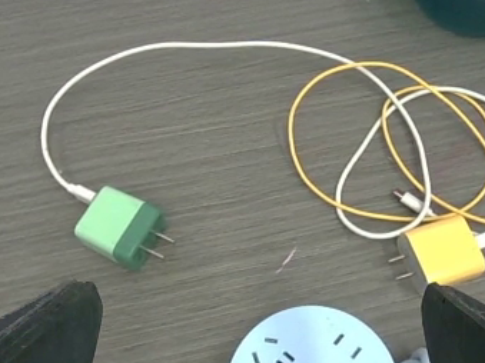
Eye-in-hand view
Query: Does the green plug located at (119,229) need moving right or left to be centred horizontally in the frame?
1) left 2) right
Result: 2
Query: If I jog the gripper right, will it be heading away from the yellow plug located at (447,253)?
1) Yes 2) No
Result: 2
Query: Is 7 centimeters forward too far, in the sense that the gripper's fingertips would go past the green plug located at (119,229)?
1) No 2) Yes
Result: 1
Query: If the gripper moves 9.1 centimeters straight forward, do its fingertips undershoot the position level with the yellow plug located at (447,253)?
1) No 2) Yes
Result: 2
